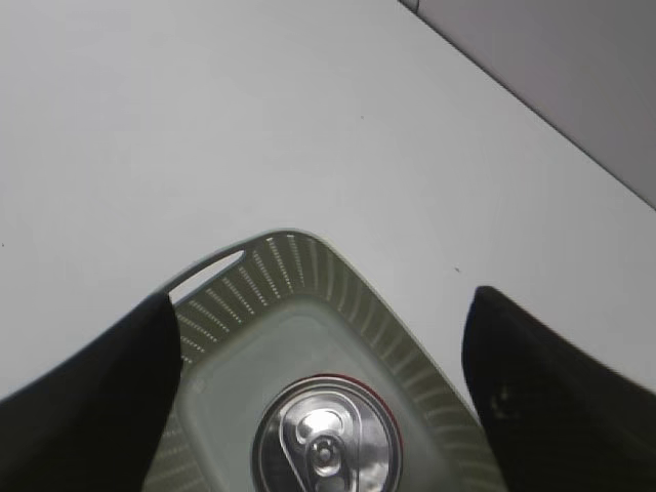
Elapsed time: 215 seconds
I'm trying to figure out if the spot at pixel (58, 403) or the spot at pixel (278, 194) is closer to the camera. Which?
The spot at pixel (58, 403).

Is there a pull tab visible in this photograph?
Yes, a pull tab is visible in the photograph.

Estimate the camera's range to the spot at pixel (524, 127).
0.358 m.

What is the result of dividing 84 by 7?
The result is 12.

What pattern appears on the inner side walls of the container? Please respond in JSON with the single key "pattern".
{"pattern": "rows of narrow parallel slits or ribs"}

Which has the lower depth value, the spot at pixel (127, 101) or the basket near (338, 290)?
The basket near (338, 290).

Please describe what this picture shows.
The picture shows a beverage can seen from above inside a greyish-green basket on a pale surface, with two dark, blurred gripper fingers at the lower edges.

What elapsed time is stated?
215 seconds

